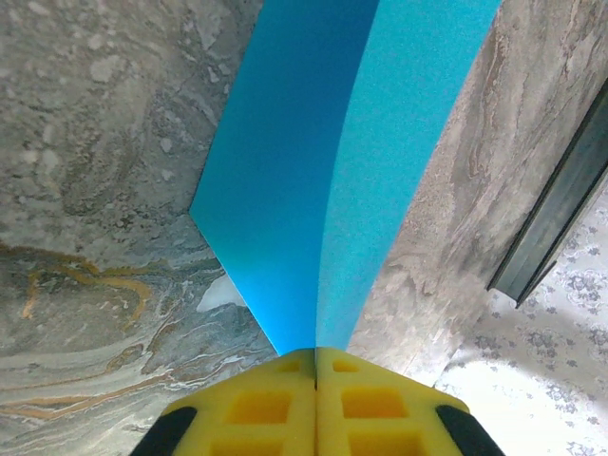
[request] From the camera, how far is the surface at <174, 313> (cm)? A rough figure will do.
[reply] around 10 cm
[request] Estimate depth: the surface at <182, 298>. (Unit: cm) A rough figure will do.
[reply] around 10 cm
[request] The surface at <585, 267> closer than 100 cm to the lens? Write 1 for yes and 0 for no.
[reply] 1
